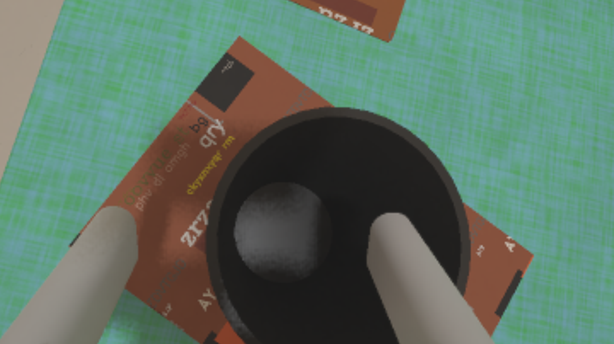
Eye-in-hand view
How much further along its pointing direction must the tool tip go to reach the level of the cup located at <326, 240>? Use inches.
2.6 inches

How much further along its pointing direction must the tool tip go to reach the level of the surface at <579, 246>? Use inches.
3.7 inches

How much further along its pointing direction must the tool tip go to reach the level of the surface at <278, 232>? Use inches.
2.6 inches

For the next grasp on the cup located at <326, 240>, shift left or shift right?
Right

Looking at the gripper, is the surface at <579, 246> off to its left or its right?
Right

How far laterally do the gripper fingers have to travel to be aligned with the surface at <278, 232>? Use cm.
1.1 centimetres to the right

